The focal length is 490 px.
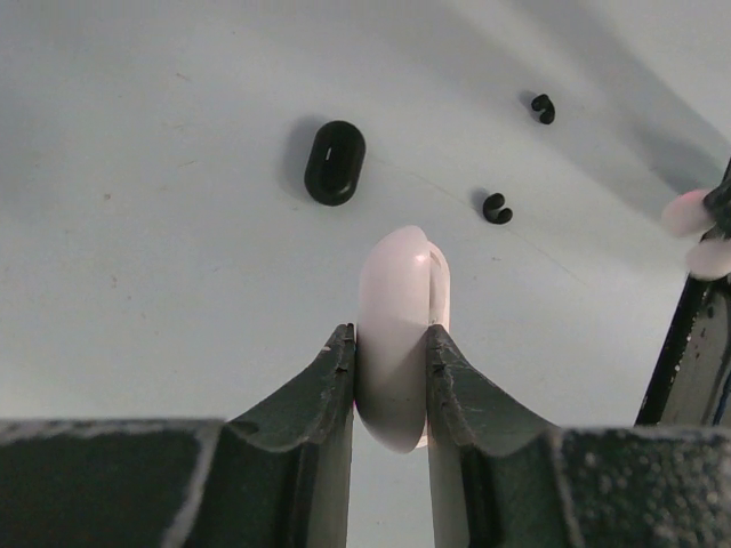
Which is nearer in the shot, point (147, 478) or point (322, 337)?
point (147, 478)

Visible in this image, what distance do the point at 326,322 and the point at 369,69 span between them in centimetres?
21.2

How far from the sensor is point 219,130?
14.63 inches

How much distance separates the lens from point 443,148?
0.412m

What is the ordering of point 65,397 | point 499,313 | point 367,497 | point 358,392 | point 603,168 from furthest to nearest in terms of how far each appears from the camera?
point 603,168 > point 499,313 > point 367,497 > point 65,397 > point 358,392

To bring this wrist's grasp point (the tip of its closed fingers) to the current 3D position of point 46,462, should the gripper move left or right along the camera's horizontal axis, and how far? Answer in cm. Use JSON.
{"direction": "left", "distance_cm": 3.0}

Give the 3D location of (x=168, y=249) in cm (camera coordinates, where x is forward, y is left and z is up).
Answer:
(35.1, 13.6, 1.7)

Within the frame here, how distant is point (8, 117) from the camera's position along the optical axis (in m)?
0.341

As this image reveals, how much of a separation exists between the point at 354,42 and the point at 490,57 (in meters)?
0.126

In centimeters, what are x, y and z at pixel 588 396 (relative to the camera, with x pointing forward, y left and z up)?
(40.9, -19.2, -10.6)

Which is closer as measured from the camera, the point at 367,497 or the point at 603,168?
the point at 367,497

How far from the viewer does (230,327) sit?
1.155 ft

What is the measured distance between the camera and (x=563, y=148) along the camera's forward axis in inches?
17.35

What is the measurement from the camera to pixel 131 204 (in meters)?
0.350

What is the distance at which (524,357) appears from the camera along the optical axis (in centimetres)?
40.0

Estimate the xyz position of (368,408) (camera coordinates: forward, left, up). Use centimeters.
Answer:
(13.3, -0.1, -3.6)

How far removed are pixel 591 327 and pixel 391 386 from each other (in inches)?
13.72

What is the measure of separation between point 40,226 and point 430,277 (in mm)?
303

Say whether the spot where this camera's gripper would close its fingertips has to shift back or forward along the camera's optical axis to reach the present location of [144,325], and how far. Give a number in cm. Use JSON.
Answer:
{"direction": "forward", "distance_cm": 19.1}

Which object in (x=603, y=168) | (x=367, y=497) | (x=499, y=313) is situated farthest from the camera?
(x=603, y=168)

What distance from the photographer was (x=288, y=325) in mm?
361

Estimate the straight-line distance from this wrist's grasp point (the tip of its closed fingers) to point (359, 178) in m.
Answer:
0.245

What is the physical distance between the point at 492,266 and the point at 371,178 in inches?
4.87

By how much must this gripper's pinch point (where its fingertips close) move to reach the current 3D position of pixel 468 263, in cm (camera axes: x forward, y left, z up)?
(25.3, -7.7, 2.8)

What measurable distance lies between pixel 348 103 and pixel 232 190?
0.118 m

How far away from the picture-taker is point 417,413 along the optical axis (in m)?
0.131

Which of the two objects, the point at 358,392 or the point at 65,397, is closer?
the point at 358,392
